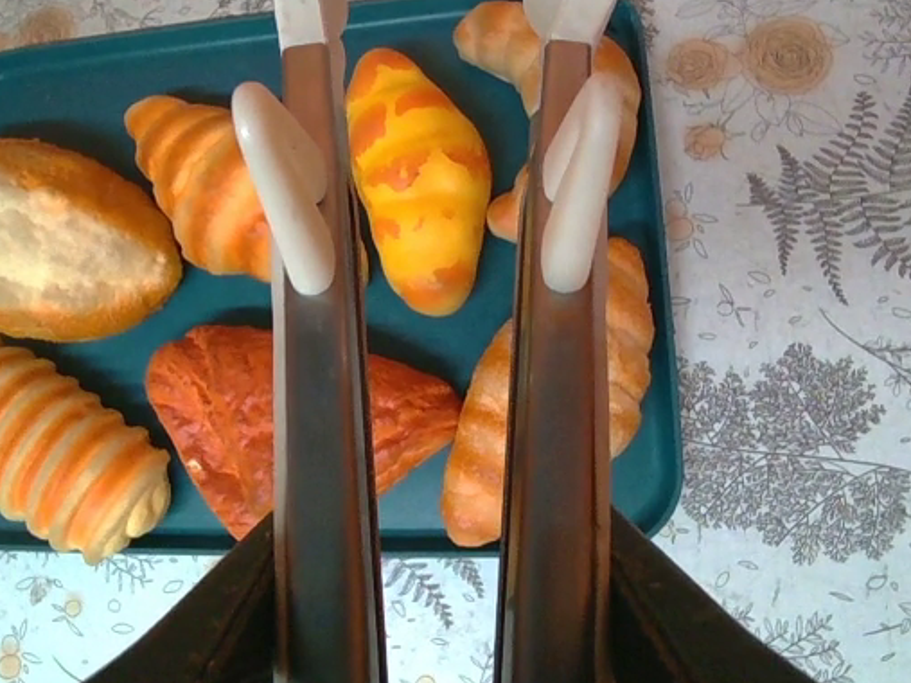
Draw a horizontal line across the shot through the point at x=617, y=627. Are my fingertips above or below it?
Above
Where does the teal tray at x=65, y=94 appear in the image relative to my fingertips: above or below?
Above
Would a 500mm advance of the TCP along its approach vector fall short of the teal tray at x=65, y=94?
Nope
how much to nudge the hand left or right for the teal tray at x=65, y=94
Left 8.1in
